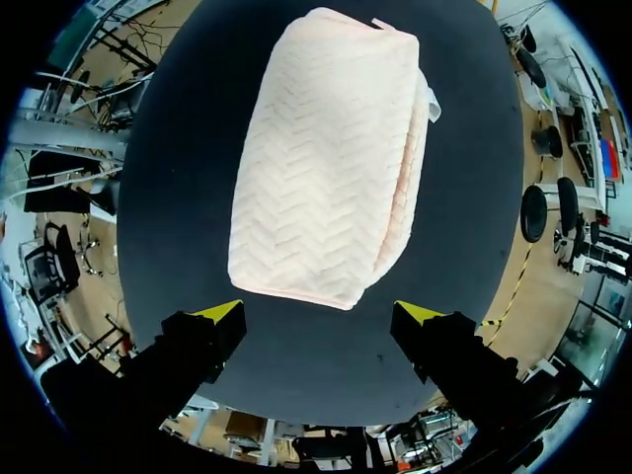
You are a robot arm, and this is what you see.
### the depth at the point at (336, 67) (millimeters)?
170mm

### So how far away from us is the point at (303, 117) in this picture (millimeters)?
182mm

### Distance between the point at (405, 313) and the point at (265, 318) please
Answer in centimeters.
22cm

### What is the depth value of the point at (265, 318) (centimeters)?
26cm

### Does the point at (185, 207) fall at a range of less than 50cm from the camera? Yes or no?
yes

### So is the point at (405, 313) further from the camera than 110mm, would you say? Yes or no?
no

